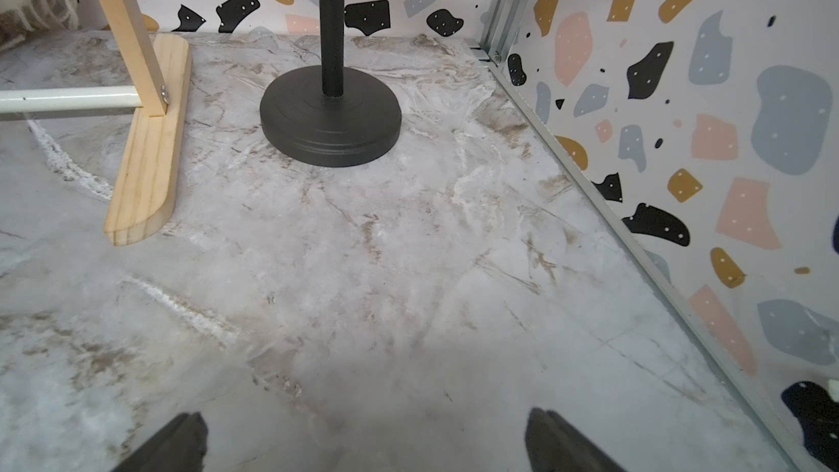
**For the next grasp on the wooden block at (142, 204), shift left or shift right?**
left

**Robot, how far forward along the tool axis is the wooden block at (142, 204) from your fingertips? In inches, please.**
4.6 inches

